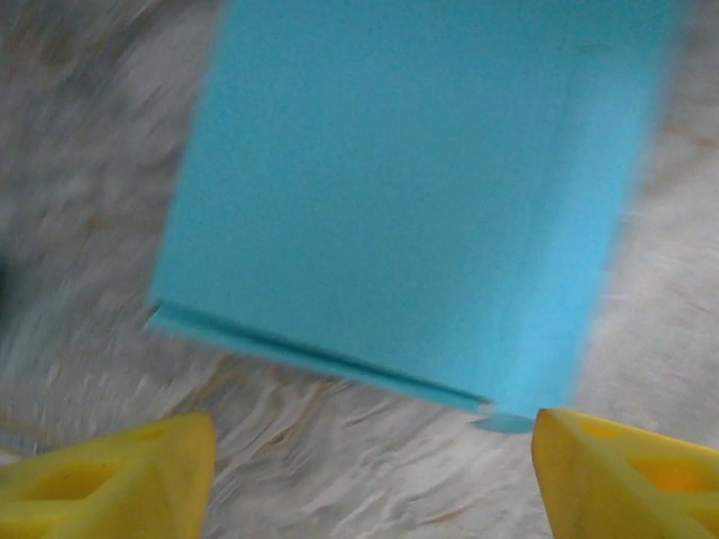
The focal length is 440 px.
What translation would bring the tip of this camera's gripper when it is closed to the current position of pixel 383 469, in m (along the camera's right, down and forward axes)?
(0.007, 0.052, 0.098)

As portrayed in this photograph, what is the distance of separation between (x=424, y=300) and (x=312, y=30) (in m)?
0.10

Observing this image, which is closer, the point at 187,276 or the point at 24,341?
the point at 187,276

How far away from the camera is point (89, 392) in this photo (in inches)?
7.69

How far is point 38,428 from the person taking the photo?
0.20 metres

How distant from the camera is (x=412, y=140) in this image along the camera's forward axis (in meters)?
0.16

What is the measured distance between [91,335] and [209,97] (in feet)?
0.39

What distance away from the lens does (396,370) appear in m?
0.16

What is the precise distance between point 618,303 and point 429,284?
8.9 centimetres

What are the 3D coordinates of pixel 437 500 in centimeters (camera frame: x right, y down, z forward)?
(3.2, 10.0, 19.1)

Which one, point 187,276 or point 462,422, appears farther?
point 462,422

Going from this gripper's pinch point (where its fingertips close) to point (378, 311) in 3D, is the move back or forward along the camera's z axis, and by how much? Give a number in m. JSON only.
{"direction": "forward", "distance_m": 0.064}

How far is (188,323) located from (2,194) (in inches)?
4.36

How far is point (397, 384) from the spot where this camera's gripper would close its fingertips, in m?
0.07

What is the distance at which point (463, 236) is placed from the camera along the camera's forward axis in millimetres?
156

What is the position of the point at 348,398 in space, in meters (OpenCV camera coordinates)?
(-0.007, 0.055, 0.191)

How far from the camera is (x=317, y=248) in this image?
15.8cm

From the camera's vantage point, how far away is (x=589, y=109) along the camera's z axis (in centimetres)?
15.3

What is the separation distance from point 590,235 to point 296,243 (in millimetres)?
106

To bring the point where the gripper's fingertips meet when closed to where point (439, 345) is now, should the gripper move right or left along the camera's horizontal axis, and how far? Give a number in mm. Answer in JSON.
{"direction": "right", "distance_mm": 25}

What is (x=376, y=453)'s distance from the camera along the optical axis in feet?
0.63

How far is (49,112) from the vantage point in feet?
0.62

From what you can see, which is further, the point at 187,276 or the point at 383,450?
the point at 383,450

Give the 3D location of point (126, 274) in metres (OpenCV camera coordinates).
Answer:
(-0.105, 0.002, 0.192)

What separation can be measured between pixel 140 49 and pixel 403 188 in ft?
0.43
